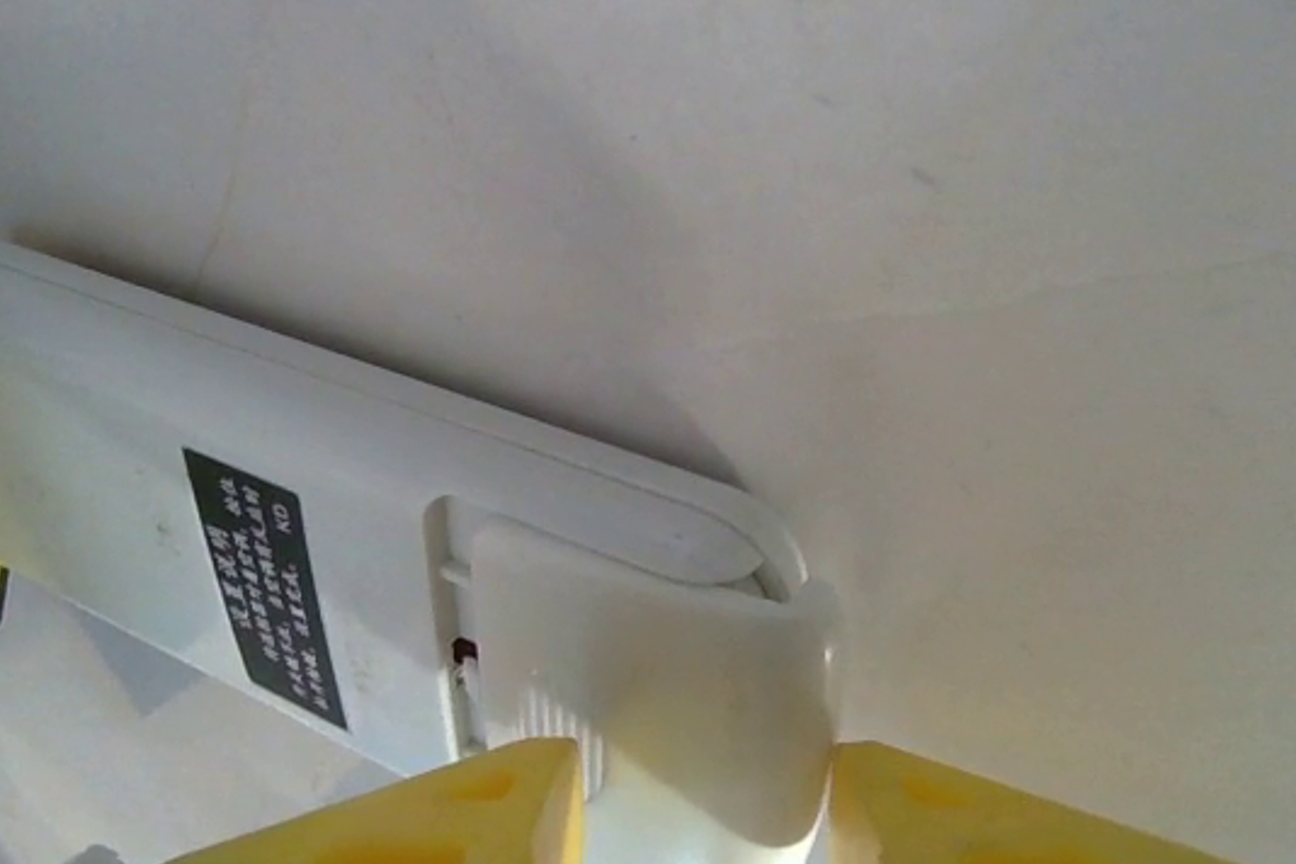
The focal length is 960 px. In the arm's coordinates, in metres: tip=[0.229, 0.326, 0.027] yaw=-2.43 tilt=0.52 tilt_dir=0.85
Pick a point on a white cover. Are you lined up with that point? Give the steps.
White cover: pixel (649, 673)
Where the gripper would land: (708, 785)
Offset right in the image ≈ -0.004 m
Offset up in the image ≈ 0.017 m
Image right, in the arm's axes = (cos(yaw), sin(yaw)) = (cos(-2.43), sin(-2.43)) = (-0.757, -0.653)
Image up, in the arm's axes = (-sin(yaw), cos(yaw)) = (0.653, -0.757)
Move = offset right × image right + offset up × image up = -0.004 × (-0.757, -0.653) + 0.017 × (0.653, -0.757) = (0.014, -0.010) m
New position = tip + move = (0.229, 0.326) + (0.014, -0.010) = (0.243, 0.316) m
Distance to move = √(0.014² + (-0.010)²) = 0.017 m
Lined up (within 0.02 m)? 0.017 < 0.02, so yes
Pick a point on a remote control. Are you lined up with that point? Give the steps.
Remote control: pixel (214, 445)
Where the gripper would land: (708, 785)
Offset right in the image ≈ -0.054 m
Offset up in the image ≈ 0.027 m
Image right, in the arm's axes = (cos(yaw), sin(yaw)) = (cos(-2.43), sin(-2.43)) = (-0.757, -0.653)
Image up, in the arm's axes = (-sin(yaw), cos(yaw)) = (0.653, -0.757)
Move = offset right × image right + offset up × image up = -0.054 × (-0.757, -0.653) + 0.027 × (0.653, -0.757) = (0.059, 0.015) m
New position = tip + move = (0.229, 0.326) + (0.059, 0.015) = (0.288, 0.341) m
Distance to move = √(0.059² + 0.015²) = 0.061 m
Lined up (within 0.02 m)? 0.061 ≥ 0.02, so no
